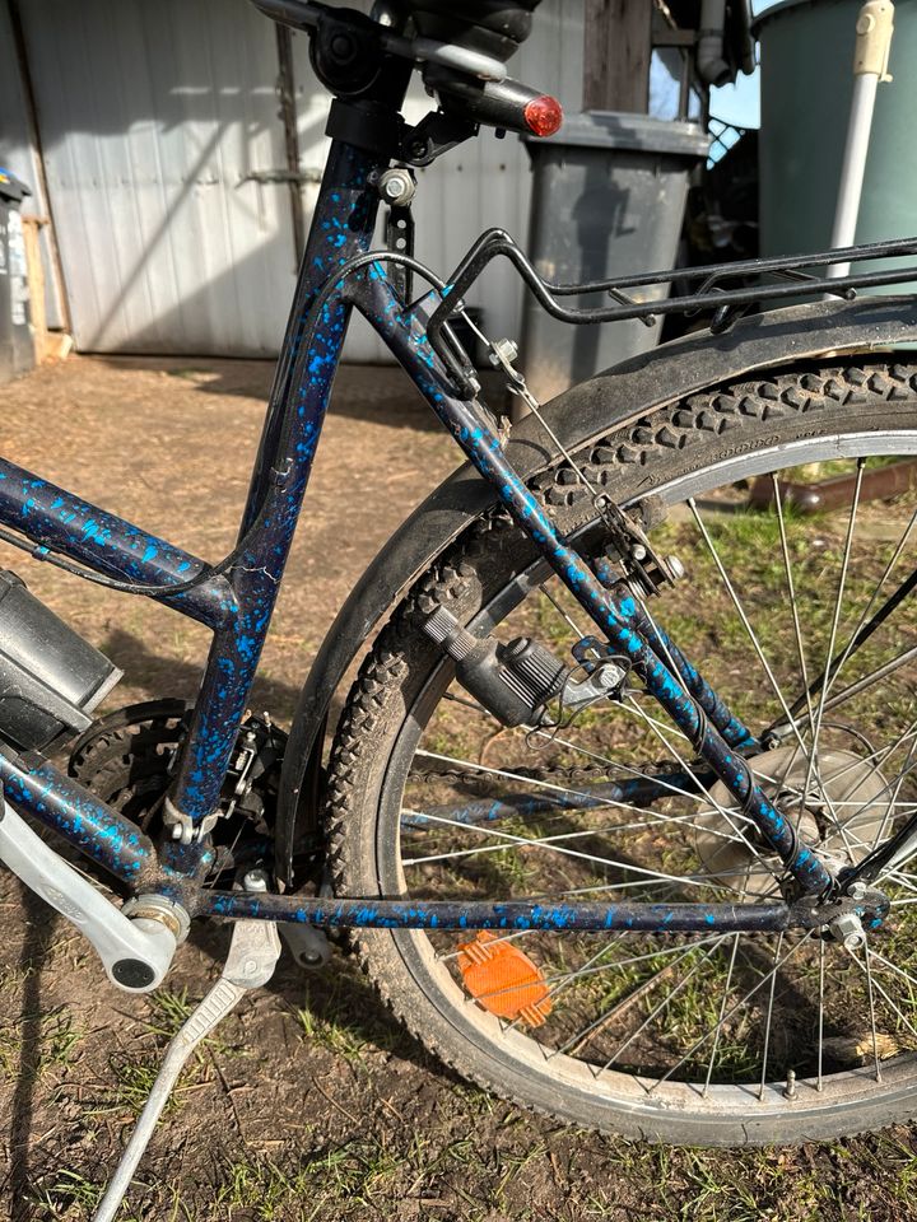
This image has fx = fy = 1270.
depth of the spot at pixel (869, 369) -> approx. 758mm
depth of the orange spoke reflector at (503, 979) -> approx. 891mm
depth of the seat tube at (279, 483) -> approx. 773mm
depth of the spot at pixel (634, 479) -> approx. 767mm
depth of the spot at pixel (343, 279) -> approx. 736mm
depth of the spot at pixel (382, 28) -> approx. 697mm
